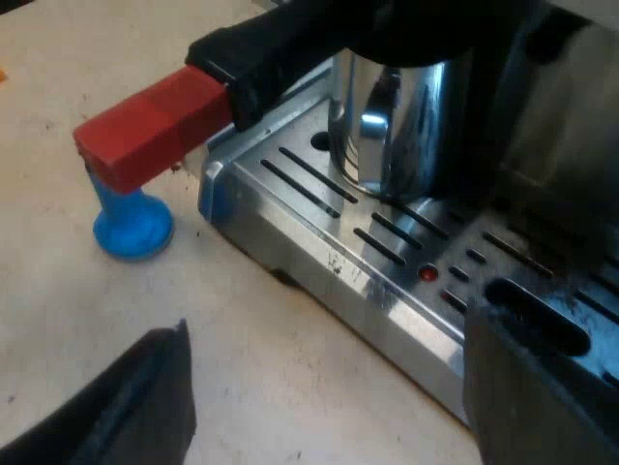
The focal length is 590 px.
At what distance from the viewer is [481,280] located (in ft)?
1.038

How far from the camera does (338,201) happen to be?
13.81 inches

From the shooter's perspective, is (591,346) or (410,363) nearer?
(591,346)

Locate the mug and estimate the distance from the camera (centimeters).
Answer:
[392, 126], 31.5 centimeters

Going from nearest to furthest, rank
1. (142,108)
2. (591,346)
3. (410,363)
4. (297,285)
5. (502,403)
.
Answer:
(502,403)
(142,108)
(591,346)
(410,363)
(297,285)

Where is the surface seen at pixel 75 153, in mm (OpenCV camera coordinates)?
(-188, -69, 461)

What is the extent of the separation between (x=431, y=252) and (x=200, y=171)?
0.179m

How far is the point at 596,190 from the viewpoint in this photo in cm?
32.8

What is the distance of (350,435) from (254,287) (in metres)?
0.113

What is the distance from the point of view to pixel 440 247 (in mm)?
331

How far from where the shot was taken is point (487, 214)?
346 mm

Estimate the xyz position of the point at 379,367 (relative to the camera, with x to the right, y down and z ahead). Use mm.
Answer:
(36, 73, 346)

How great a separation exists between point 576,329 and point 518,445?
0.724 feet

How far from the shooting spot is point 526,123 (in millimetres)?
340

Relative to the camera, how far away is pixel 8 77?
1.717 feet

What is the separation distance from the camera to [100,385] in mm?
86

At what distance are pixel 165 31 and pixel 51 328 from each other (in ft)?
1.066

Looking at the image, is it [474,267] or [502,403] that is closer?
[502,403]
